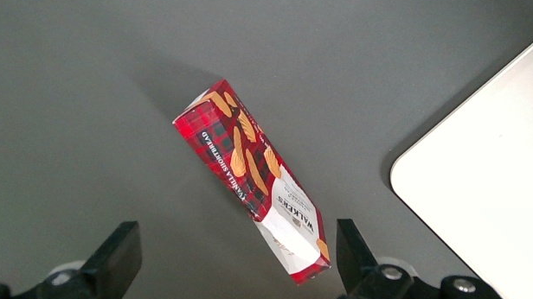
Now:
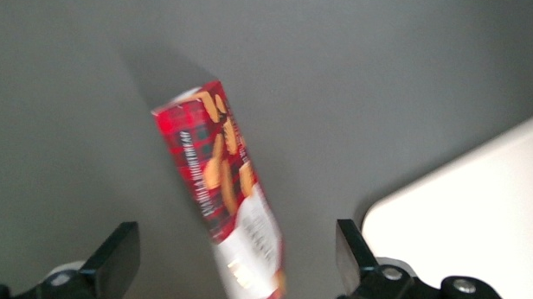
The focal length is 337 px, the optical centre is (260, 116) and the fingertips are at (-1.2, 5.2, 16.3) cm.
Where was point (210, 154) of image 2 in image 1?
[232, 146]
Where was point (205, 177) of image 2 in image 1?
[232, 167]
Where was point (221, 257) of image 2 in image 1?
[266, 231]
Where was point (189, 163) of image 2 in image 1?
[216, 158]
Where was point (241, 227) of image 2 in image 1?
[278, 203]
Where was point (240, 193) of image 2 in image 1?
[270, 175]
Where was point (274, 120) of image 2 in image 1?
[282, 100]
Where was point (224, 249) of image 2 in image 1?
[267, 224]
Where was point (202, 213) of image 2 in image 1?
[240, 198]
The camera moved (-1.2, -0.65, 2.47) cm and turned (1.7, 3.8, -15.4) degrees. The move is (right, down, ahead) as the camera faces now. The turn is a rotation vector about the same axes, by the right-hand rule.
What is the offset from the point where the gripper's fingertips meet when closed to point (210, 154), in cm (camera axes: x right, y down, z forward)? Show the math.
Same point in image 1: (232, 146)
Lens distortion: small
Corrected for the turn = (232, 146) rotated by (-1.7, -3.8, 15.4) degrees = (201, 145)
Parallax in x = 201 - 210 = -9 px, too small to triangulate
Estimated depth: about 28.0 cm
Right of the camera = (x - centre x) * depth / focal length = (210 - 260) * 28.0 / 337 = -4.2 cm
Down from the camera = (y - centre y) * depth / focal length = (154 - 116) * 28.0 / 337 = 3.2 cm
Offset = (right, down, depth) - fingertips = (-4.2, 3.2, 28.0) - (-1.2, 5.2, 16.3) = (-3.0, -2.0, 11.7) cm
Is that point where the fingertips would close? no
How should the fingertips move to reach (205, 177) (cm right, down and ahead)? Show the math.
Same point in image 1: (232, 167)
Lens distortion: small, but the parallax is too slight for a reliable depth
Estimated depth: about 27.4 cm
Right of the camera = (x - centre x) * depth / focal length = (205 - 260) * 27.4 / 337 = -4.5 cm
Down from the camera = (y - centre y) * depth / focal length = (177 - 116) * 27.4 / 337 = 5.0 cm
Offset = (right, down, depth) - fingertips = (-4.5, 5.0, 27.4) - (-1.2, 5.2, 16.3) = (-3.3, -0.2, 11.1) cm
Is that point where the fingertips would close? no
